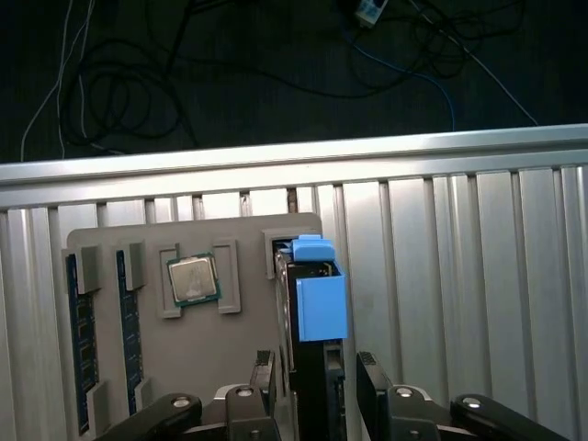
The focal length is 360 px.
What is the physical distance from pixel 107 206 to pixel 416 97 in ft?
3.56

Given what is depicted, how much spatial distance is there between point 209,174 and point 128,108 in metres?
0.97

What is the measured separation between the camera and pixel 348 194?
313 mm

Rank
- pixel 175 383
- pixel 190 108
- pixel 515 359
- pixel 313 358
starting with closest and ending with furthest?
pixel 313 358 → pixel 175 383 → pixel 515 359 → pixel 190 108

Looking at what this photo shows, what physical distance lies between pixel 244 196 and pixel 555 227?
27.8 centimetres

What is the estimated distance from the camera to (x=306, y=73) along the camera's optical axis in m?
1.13

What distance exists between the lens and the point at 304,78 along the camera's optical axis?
113.2cm

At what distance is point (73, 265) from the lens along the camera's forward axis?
0.886 feet

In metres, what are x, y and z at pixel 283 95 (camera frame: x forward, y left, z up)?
(1.129, 0.033, 0.406)

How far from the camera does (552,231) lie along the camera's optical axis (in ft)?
1.06

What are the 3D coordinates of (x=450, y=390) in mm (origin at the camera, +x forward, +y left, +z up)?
(316, -138, -145)

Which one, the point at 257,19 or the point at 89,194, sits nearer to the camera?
the point at 89,194

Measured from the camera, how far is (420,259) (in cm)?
31.6

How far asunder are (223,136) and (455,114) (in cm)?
74.0

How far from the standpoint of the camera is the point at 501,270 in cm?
31.9

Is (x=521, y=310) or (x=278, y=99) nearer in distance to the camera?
(x=521, y=310)

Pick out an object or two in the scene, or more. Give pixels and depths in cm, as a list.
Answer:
- disk (317, 299): 15.0 cm
- processor chip (193, 277): 28.6 cm
- ribbed aluminium table (458, 276): 31.7 cm
- grey parts tray (231, 358): 29.9 cm

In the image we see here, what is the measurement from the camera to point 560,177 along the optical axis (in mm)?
323
